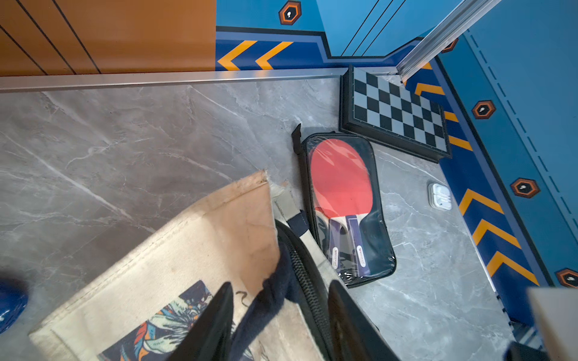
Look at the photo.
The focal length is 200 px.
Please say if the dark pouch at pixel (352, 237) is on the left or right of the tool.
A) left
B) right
B)
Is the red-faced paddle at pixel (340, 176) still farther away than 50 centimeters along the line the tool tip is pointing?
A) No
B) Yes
A)
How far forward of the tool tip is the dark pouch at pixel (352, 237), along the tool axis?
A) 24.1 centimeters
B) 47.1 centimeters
A)
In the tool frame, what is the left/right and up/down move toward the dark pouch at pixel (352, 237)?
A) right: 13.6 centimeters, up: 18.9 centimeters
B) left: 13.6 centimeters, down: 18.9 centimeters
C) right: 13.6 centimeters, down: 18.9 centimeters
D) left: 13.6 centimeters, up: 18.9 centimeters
C)
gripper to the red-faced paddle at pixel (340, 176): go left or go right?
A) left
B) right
B)
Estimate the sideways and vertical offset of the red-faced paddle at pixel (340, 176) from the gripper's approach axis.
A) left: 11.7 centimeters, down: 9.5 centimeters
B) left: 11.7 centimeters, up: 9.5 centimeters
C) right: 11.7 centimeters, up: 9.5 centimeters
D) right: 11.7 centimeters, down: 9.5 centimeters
D)
